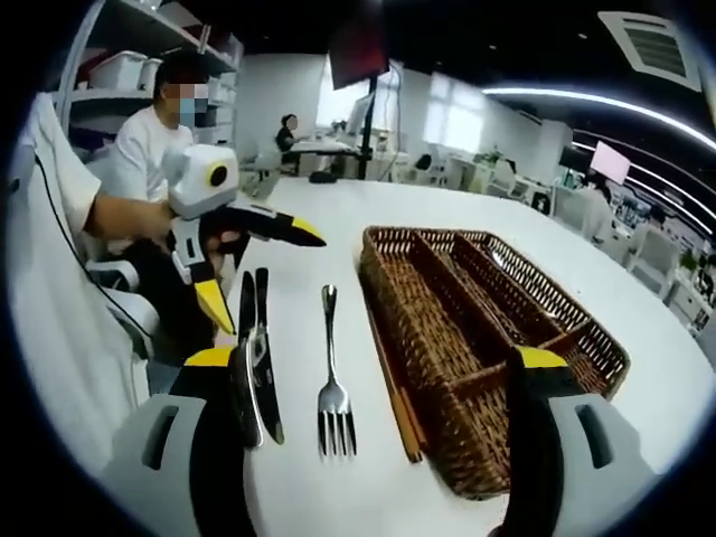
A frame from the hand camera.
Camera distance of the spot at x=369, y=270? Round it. It's roughly 0.30 m from the lens.
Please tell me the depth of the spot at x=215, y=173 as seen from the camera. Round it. Maybe 0.18 m.
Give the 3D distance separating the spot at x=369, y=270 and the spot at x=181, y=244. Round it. Just about 0.22 m.
